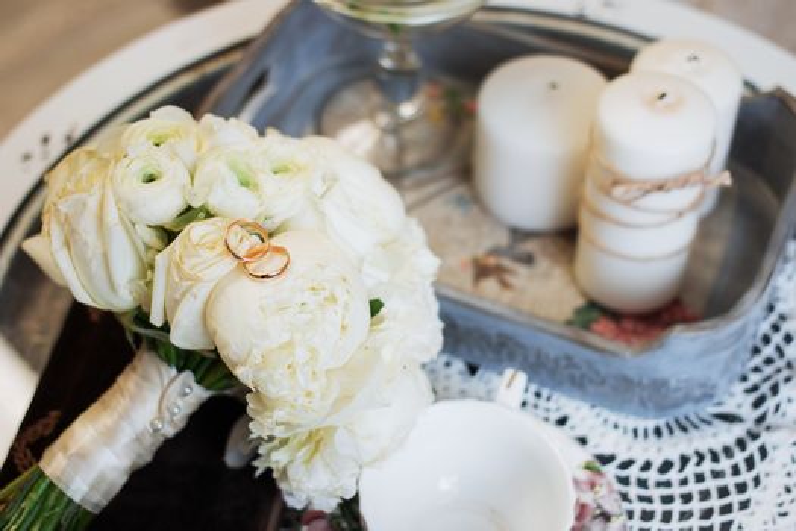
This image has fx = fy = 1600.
Question: How long is the white pillar candle seen at 654,204, as best you can tell in cm? Leave out the unit.
Answer: 12

Question: How wide does the white pillar candle seen at 654,204 measure in cm? Leave out the unit.
Answer: 6

Question: Estimate the true distance between the bouquet stem wrap seen at 122,431 and the twine bow on candle seen at 657,185. (in cm) Leave out the unit.
Answer: 29

Question: What would you say the width of the bouquet stem wrap seen at 122,431 is in cm? Leave out the unit.
Answer: 4

Question: Estimate the true distance between the white peony seen at 291,329 and the pair of gold rings seen at 255,252. (in cm) Leave out the unit.
Answer: 4

Question: For a two-finger grasp, how wide is the white peony seen at 291,329 in cm? Leave out the unit.
Answer: 8

